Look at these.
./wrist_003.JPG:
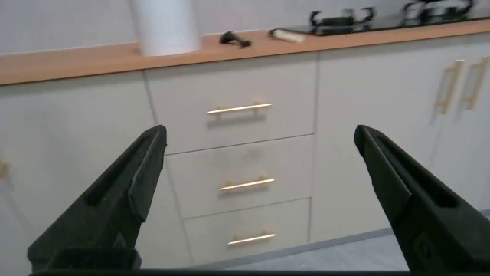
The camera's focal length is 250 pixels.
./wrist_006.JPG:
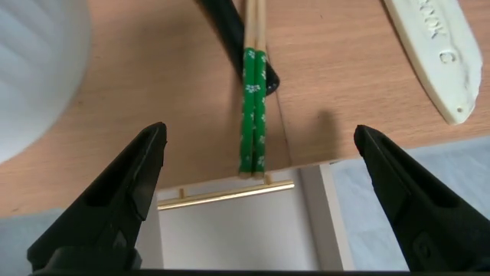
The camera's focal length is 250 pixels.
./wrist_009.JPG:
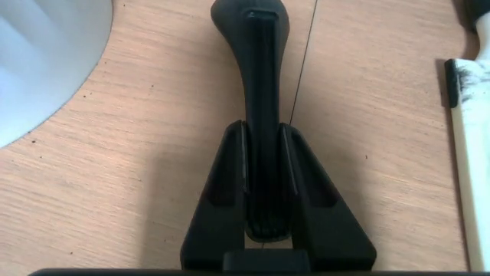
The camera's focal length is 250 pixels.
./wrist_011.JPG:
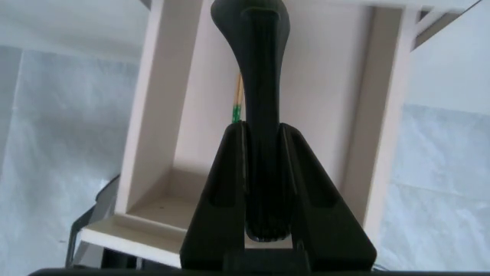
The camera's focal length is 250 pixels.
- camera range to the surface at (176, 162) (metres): 0.500
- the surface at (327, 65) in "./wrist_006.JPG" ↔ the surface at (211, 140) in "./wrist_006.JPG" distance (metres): 0.110
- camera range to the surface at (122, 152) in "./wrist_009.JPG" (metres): 0.147
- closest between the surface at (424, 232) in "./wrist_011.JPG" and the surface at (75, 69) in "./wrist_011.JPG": surface at (424, 232) in "./wrist_011.JPG"
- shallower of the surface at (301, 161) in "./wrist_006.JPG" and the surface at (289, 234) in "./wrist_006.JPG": surface at (301, 161) in "./wrist_006.JPG"
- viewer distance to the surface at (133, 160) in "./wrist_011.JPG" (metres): 0.374
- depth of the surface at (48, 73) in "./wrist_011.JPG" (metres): 1.001
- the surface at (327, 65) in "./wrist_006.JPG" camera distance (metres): 0.201
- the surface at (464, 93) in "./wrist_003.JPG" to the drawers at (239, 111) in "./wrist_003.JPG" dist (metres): 0.717
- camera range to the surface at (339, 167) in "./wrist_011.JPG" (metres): 0.471
